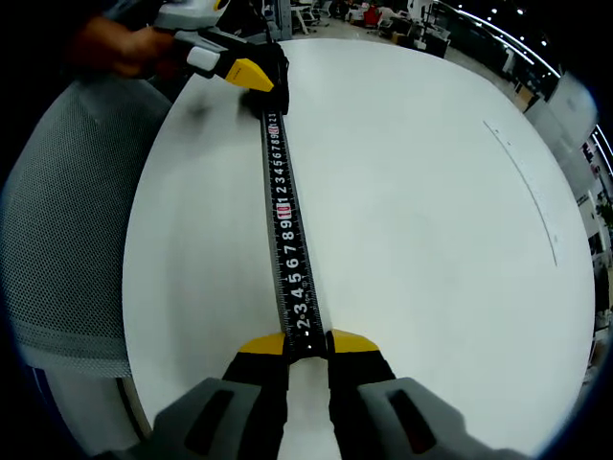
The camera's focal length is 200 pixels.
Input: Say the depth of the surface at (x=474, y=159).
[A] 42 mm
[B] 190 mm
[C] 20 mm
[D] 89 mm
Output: [B]
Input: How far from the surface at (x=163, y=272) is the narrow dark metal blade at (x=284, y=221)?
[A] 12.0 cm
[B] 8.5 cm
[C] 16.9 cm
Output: [A]
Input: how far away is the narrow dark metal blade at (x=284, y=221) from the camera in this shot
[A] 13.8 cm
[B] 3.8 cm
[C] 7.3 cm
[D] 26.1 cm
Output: [A]
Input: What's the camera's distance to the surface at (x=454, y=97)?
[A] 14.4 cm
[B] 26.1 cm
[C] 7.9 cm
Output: [B]
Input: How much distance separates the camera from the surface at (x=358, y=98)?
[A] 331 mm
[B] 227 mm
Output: [B]
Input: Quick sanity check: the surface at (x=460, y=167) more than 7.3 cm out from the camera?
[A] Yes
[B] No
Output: [A]
